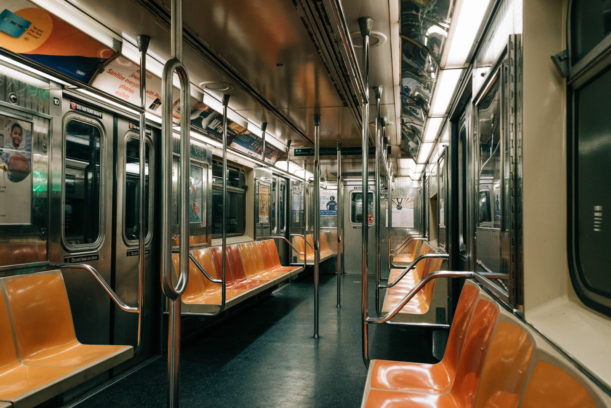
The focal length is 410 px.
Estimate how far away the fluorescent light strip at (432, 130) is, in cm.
491.4
